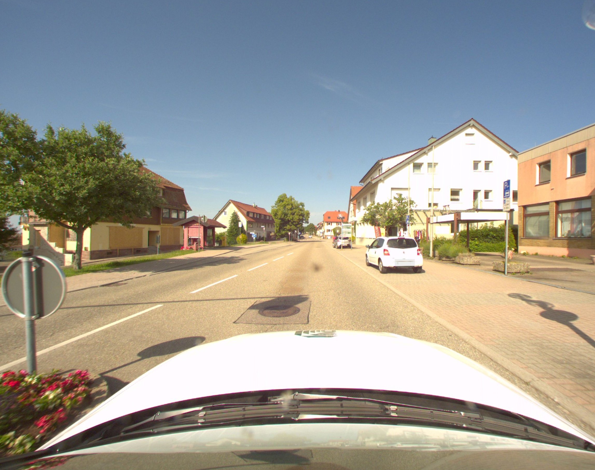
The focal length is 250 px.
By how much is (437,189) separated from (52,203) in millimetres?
27264

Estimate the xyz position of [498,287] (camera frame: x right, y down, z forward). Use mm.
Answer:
(5712, 1465, 6861)

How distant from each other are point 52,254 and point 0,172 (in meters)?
28.1

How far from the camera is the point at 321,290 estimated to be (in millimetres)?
7116

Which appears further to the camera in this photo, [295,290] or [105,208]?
[105,208]

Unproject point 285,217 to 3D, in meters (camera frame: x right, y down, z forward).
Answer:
(-2.85, -4.18, 61.75)

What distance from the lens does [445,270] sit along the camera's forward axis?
10344mm

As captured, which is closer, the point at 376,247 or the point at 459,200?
the point at 376,247

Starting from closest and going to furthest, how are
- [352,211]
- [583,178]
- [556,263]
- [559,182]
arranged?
[556,263], [583,178], [559,182], [352,211]

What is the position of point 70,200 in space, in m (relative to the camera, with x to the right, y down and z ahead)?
(-8.05, -1.23, 9.47)

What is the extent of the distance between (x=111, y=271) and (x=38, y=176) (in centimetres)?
438

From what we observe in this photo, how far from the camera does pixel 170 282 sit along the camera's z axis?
9237mm

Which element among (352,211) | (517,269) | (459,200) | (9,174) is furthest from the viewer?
(352,211)

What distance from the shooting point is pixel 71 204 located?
32.4ft

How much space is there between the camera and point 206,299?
654 cm

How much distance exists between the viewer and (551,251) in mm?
15758

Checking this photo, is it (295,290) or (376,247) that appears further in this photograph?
(376,247)

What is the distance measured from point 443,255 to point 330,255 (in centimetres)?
879

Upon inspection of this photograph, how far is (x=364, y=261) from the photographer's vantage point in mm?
14762

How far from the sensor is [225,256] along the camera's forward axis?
2165 cm

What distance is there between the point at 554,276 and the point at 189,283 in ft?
42.1

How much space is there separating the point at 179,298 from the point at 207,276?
391cm

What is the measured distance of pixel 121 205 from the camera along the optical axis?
11402 mm
